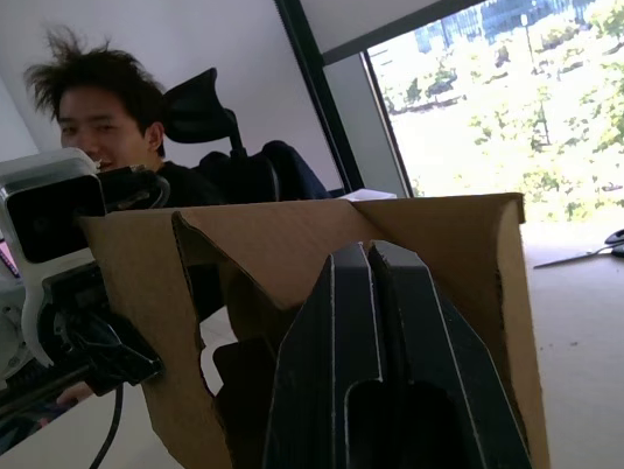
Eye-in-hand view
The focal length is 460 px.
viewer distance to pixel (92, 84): 86 cm.
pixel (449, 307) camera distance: 7 cm.
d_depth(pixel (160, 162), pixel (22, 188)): 71 cm.
